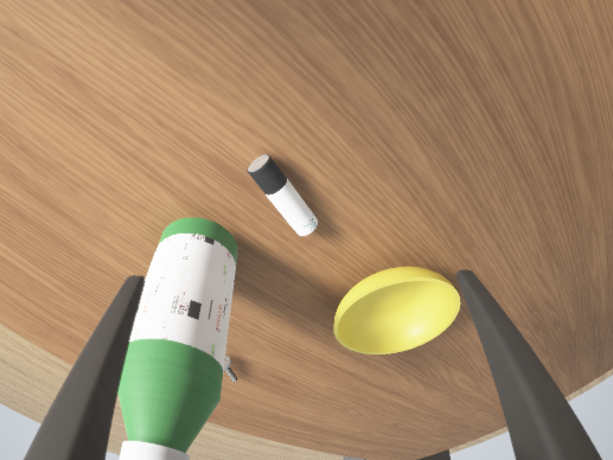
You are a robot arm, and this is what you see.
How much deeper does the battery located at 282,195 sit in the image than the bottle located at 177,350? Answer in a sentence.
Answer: How much farther the battery located at 282,195 is than the bottle located at 177,350 from the camera: 43 mm.
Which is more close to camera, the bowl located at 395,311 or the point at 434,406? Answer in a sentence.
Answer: Between the bowl located at 395,311 and the point at 434,406, the one that comes first in depth is the bowl located at 395,311.
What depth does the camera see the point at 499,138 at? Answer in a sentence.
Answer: Looking through the camera, the point at 499,138 is about 178 mm away.
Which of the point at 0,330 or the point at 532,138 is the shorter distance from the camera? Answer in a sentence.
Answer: Of the point at 532,138 and the point at 0,330, the one nearer the lens is the point at 532,138.
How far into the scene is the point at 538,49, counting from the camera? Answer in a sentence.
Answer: The estimated depth of the point at 538,49 from the camera is 143 mm.
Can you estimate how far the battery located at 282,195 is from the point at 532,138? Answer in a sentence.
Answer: The real-world distance between the point at 532,138 and the battery located at 282,195 is approximately 155 mm.
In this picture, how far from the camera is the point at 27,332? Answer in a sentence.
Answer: The picture puts the point at 27,332 at a depth of 294 mm.
